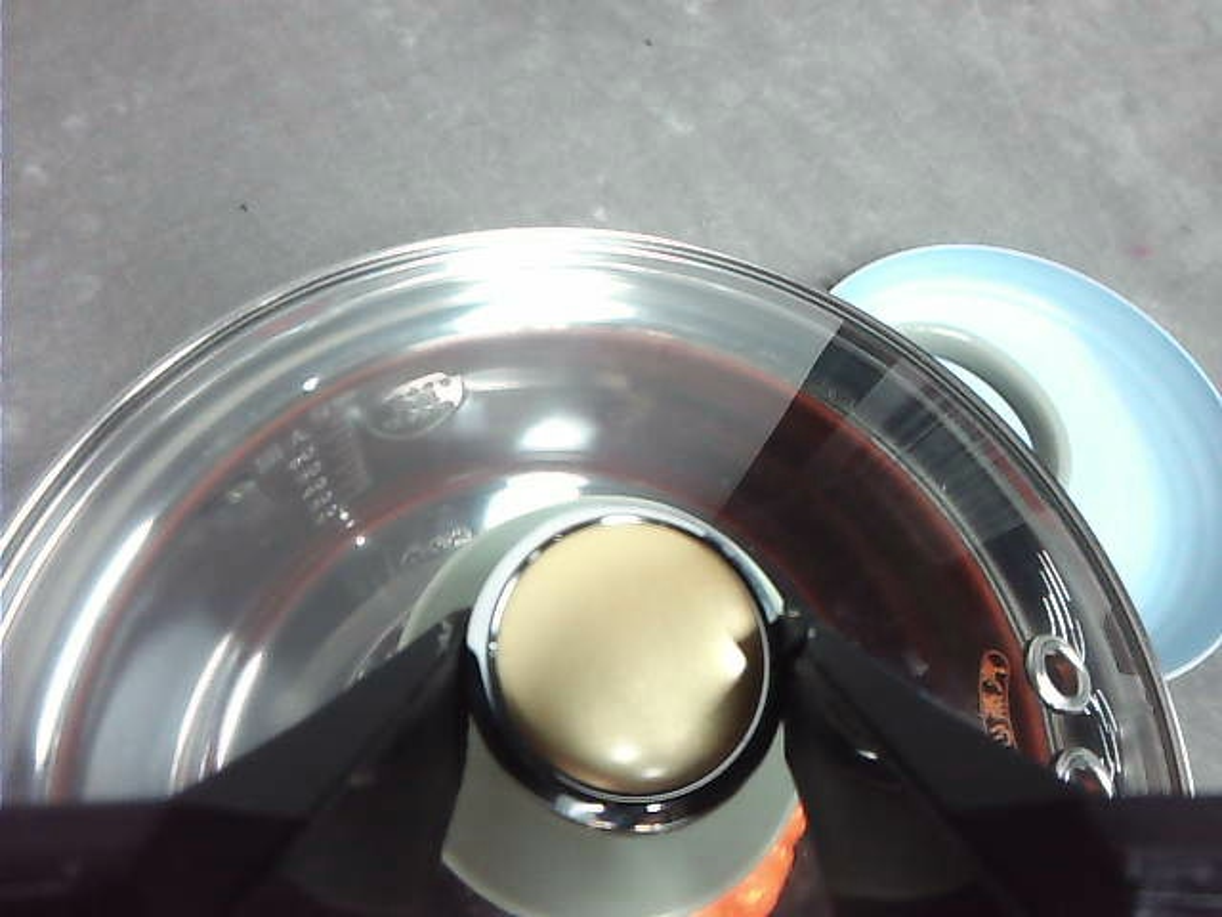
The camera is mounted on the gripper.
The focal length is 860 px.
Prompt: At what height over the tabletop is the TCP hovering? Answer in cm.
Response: Roughly 18.4 centimeters.

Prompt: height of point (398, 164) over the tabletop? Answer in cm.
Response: Roughly 0.0 centimeters.

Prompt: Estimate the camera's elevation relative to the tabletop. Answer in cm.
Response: Roughly 31.3 centimeters.

